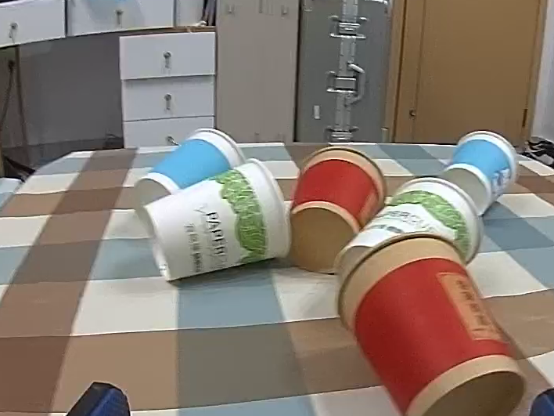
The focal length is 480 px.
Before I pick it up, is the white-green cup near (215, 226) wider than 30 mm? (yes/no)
yes
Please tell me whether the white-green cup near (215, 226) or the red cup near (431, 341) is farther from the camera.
the white-green cup
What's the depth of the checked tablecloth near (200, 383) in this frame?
25.6 cm
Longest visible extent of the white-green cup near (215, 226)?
10.1 cm
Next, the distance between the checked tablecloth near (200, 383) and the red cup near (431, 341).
12.9 cm
